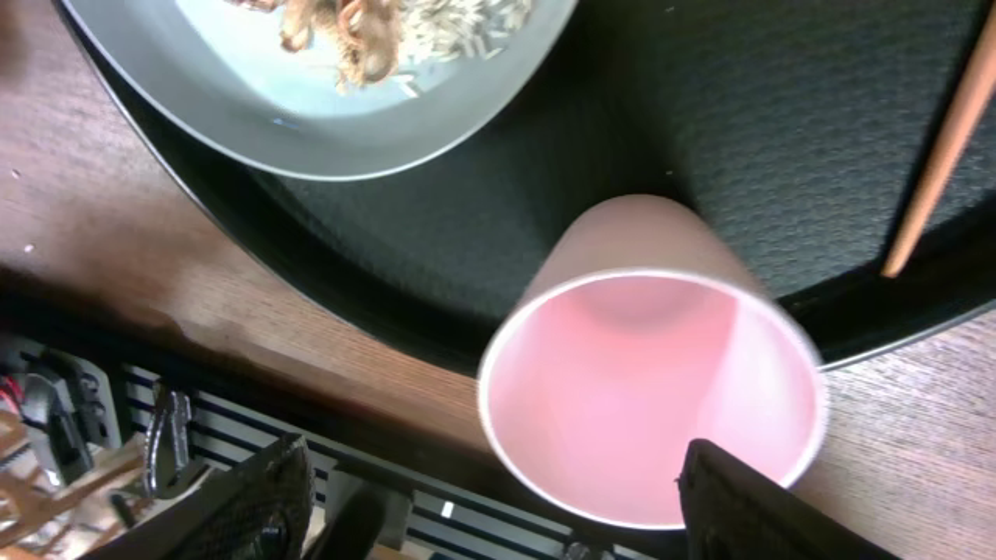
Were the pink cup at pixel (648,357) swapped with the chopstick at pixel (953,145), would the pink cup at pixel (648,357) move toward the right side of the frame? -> Yes
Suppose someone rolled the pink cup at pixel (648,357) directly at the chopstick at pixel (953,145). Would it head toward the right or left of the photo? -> Right
